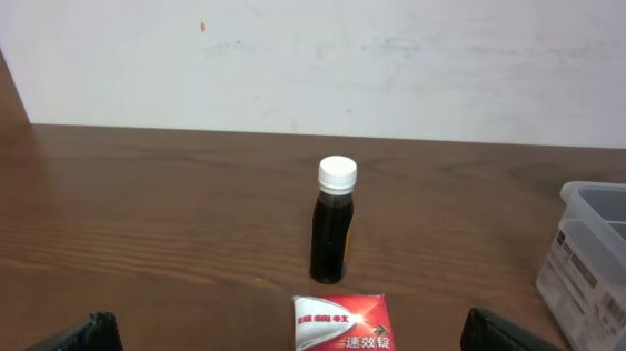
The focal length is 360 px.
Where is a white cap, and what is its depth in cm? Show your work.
Location: (338, 167)
Edge pixels: (318, 175), (356, 175)
Size in pixels = 356 − 318 = 38 px
True size ≈ 2.9 cm
Depth = focal length × true size ÷ size in pixels = 360 × 2.9 ÷ 38 = 27.5 cm
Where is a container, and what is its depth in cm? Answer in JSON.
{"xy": [587, 273], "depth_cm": 26.2}
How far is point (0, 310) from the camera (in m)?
0.306
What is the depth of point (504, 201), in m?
0.444
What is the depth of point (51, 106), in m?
0.647
